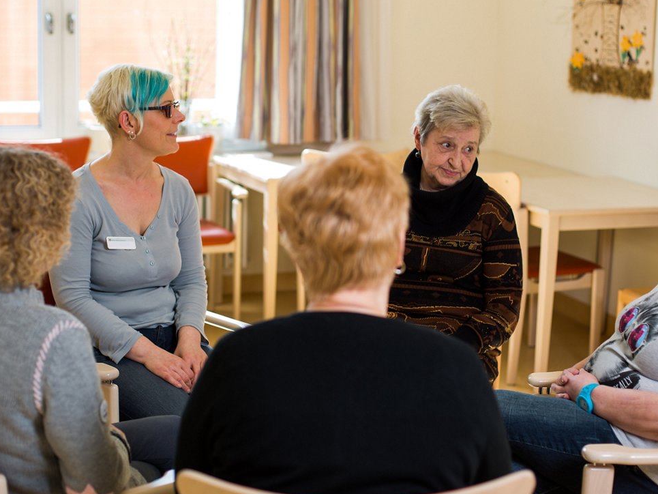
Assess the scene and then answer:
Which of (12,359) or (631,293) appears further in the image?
(631,293)

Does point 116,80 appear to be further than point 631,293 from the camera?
No

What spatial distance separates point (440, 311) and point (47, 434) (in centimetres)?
120

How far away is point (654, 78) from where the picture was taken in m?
4.10

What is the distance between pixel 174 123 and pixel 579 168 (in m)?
2.78

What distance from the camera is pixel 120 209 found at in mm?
2343

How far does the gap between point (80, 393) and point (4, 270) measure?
0.74 feet

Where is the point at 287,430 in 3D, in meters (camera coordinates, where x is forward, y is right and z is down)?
(1.22, -0.05, 0.24)

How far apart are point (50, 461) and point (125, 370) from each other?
742 millimetres

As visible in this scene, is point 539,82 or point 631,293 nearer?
point 631,293

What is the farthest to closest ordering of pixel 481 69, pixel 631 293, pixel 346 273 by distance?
pixel 481 69
pixel 631 293
pixel 346 273

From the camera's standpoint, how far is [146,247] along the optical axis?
235 centimetres

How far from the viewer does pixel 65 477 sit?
148 centimetres

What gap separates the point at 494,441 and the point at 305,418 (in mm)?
274

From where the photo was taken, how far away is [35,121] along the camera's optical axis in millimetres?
4883

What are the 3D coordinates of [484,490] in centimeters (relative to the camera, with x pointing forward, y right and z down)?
(115, 19, 30)

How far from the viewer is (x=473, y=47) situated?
5308 millimetres

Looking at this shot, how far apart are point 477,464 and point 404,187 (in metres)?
0.40

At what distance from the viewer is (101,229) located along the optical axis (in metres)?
2.30

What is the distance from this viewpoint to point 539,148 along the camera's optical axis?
16.4ft

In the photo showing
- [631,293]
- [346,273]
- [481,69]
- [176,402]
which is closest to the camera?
[346,273]

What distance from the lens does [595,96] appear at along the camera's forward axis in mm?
4505

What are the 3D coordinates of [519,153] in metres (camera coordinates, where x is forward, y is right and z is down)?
(5.21, 1.07, -0.52)
